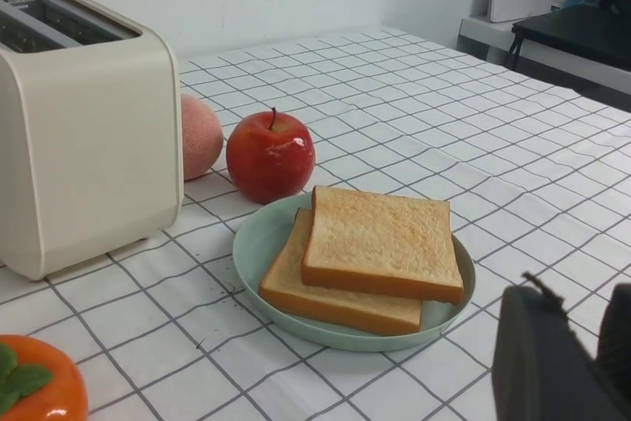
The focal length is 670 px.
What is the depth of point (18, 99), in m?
0.38
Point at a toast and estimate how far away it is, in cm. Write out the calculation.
Location: (380, 248)
Endpoints: (310, 235), (454, 253)
Size in the image = sqrt((454 - 310)^2 + (253 - 235)^2) = 145 px
Real size: about 10.6 cm
Distance = focal length * real size / size in the image = 670 * 10.6 / 145 = 49.0 cm
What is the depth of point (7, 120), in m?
0.39
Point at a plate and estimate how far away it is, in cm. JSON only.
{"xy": [262, 234], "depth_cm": 52.3}
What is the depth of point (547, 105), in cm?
94.5
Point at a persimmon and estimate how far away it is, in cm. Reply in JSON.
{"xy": [8, 379], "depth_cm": 31.5}
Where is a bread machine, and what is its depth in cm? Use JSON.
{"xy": [35, 78], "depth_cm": 38.5}
